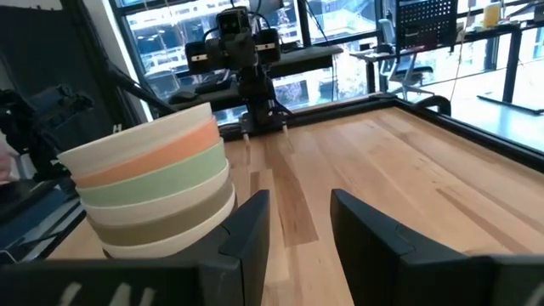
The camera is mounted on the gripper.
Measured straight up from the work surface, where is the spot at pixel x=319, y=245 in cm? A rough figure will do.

Its height is 0 cm.

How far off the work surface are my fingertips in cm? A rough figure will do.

I'd estimate 18 cm.

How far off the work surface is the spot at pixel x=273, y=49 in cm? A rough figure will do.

It's 21 cm up.

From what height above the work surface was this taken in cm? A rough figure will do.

It's 24 cm up.

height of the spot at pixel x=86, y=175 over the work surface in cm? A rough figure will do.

Its height is 16 cm.

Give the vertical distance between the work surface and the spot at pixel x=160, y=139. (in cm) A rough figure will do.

Its height is 18 cm.

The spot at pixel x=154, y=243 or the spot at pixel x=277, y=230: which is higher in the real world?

It's the spot at pixel x=154, y=243.

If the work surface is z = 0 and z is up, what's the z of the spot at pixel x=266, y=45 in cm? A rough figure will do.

Its height is 22 cm.

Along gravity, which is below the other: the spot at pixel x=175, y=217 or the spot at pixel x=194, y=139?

It's the spot at pixel x=175, y=217.

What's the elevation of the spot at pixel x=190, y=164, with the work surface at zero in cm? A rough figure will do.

It's 15 cm up.

